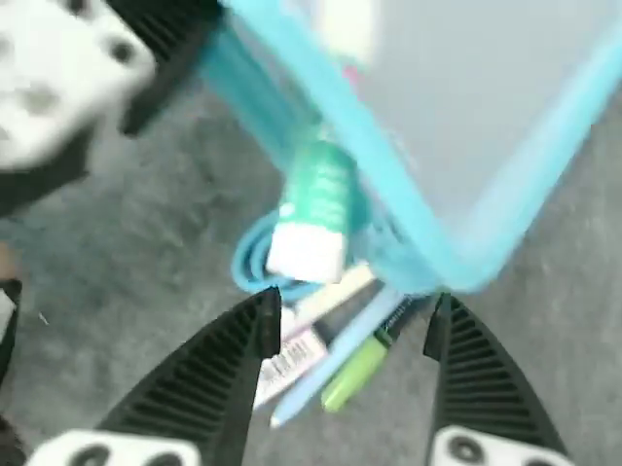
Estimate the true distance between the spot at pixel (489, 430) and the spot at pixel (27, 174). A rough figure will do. 10 cm.
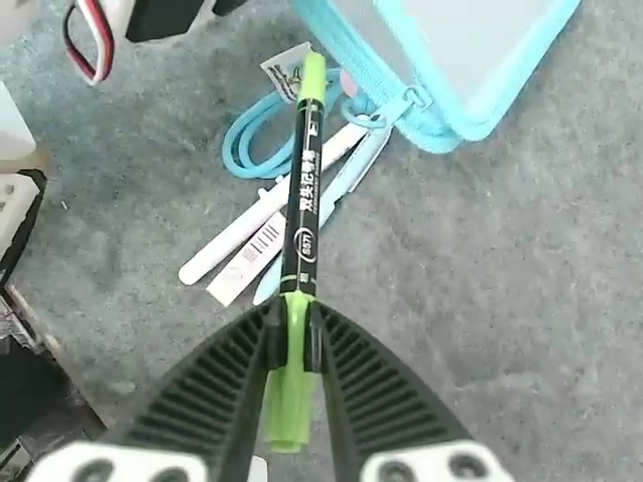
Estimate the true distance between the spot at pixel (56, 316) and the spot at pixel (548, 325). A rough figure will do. 29 cm.
